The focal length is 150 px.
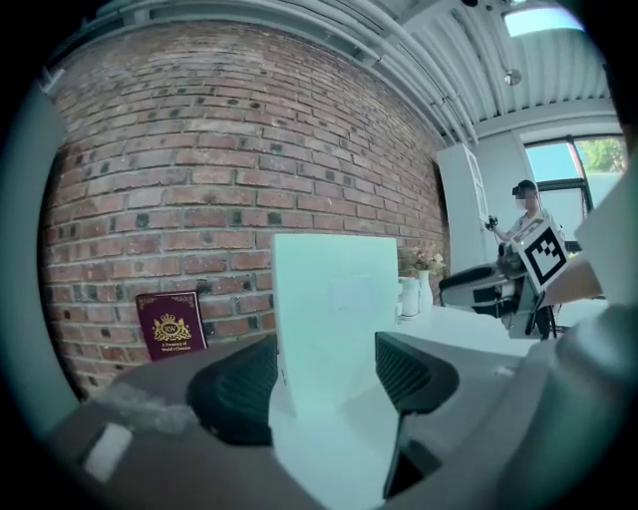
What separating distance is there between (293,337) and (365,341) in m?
0.139

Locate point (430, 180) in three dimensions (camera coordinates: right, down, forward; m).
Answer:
(0.843, -0.615, 0.962)

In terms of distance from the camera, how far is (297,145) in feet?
1.431

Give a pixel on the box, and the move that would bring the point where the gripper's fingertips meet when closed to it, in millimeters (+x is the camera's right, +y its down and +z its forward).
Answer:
(334, 309), offset (9, 24, 111)

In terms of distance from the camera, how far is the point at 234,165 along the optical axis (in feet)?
1.133

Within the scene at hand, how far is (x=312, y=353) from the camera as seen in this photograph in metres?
0.205

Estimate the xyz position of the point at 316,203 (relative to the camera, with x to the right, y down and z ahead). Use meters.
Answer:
(-0.021, -0.180, 0.475)

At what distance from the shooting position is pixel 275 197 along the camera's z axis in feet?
1.338

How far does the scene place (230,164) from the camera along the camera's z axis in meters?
0.340

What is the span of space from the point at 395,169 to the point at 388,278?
0.731 meters

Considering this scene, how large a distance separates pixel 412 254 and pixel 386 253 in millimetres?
502

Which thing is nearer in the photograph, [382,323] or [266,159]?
[382,323]

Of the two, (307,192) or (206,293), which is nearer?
(206,293)

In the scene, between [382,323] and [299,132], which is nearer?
[382,323]

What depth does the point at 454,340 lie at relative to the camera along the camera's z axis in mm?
361

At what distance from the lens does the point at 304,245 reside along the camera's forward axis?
0.650 feet

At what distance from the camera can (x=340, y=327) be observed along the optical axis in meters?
0.226

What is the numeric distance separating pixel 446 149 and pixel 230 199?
1.571 meters
